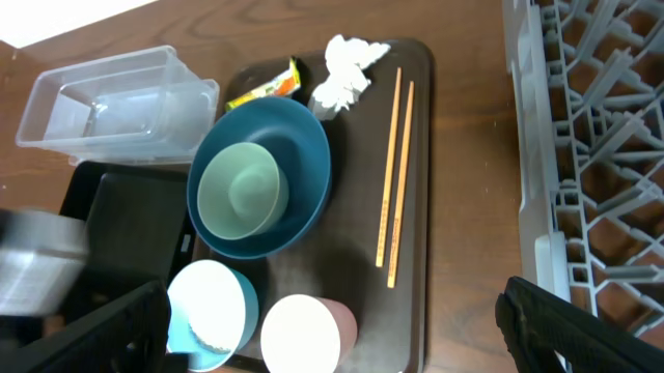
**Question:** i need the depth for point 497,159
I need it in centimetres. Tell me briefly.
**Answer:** The depth of point 497,159 is 34.7 centimetres.

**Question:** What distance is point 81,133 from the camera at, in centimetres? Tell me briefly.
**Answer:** Point 81,133 lies at roughly 61.7 centimetres from the camera.

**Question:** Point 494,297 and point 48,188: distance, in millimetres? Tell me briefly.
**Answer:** The segment joining point 494,297 and point 48,188 has a length of 779 millimetres.

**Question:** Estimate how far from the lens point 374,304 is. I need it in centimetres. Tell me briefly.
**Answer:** The depth of point 374,304 is 35.5 centimetres.

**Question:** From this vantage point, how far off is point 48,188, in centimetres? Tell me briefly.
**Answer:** The distance between the lens and point 48,188 is 64.4 centimetres.

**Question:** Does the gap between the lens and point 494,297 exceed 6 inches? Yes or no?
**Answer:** Yes

